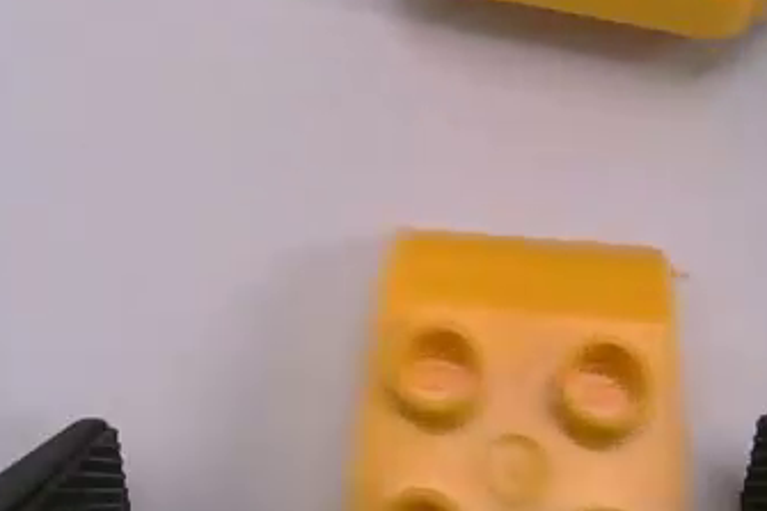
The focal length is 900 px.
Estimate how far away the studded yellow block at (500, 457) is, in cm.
8.7
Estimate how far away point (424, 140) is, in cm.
13.1
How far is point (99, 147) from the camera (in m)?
0.13
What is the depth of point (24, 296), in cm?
12.0
